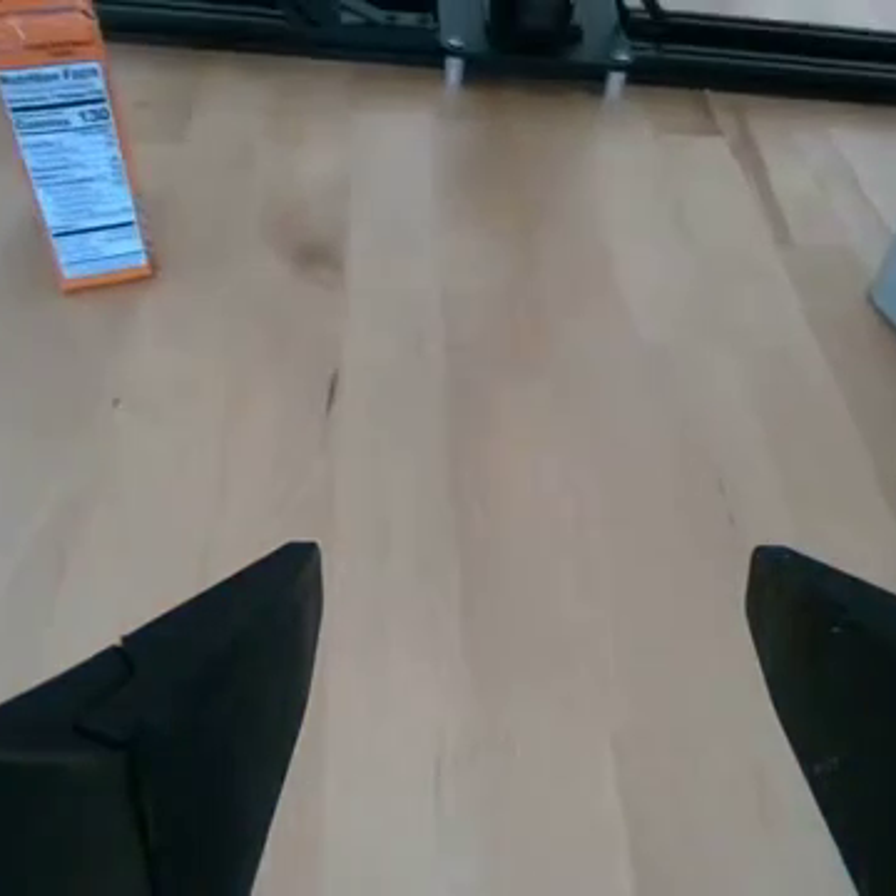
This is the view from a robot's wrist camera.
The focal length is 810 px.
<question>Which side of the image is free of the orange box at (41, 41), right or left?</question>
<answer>Right</answer>
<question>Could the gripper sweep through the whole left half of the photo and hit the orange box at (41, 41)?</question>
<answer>Yes</answer>
